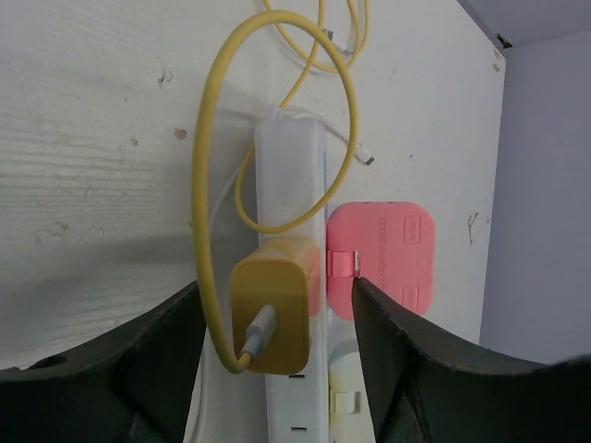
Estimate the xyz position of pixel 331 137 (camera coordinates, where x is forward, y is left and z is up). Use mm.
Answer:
(266, -23, 64)

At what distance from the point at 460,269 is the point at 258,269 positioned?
1.460 feet

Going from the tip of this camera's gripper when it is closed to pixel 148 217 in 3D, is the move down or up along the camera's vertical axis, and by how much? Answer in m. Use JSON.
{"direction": "up", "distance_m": 0.028}

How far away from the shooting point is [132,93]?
6.42 inches

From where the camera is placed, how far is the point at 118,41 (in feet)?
0.515

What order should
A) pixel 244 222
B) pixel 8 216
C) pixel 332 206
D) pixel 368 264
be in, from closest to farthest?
pixel 8 216, pixel 368 264, pixel 244 222, pixel 332 206

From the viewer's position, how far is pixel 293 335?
113 millimetres

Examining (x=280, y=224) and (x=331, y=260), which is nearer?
(x=280, y=224)

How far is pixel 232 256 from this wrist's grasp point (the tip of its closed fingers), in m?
0.072

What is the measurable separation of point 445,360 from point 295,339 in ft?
0.178

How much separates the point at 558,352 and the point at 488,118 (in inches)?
14.94

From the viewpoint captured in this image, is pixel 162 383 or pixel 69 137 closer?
pixel 162 383

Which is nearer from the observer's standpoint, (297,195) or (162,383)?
(162,383)

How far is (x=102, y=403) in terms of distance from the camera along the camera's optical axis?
6.7 centimetres

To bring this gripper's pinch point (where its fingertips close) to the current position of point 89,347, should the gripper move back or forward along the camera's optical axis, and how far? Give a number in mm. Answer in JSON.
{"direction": "back", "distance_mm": 64}

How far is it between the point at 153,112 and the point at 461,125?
0.392 meters

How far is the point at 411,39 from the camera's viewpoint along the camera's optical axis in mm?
338

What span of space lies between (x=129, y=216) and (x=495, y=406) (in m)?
0.162

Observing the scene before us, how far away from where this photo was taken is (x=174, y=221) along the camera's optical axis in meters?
0.183

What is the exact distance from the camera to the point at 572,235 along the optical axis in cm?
54.6

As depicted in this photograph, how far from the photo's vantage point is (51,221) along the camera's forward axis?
145 millimetres

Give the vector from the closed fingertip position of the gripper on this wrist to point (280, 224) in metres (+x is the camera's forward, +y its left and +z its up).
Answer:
(0.012, 0.001, 0.024)

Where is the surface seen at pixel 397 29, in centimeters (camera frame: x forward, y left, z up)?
(32.0, -8.6, 17.5)

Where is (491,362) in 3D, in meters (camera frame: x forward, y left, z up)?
(0.067, -0.036, -0.026)

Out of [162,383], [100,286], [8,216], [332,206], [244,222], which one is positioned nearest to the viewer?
[162,383]

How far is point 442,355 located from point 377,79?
0.276 metres

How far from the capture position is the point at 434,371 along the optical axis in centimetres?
6.4
